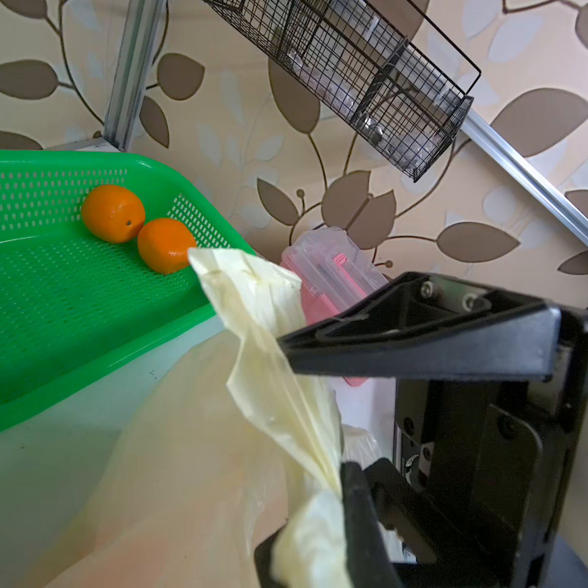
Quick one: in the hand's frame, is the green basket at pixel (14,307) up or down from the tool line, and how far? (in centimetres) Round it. down by 9
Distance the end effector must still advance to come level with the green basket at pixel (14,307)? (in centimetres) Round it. 25
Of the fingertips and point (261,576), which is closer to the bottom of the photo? point (261,576)
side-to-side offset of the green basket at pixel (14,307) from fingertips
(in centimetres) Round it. left by 35
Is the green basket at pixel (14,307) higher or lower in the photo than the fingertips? higher
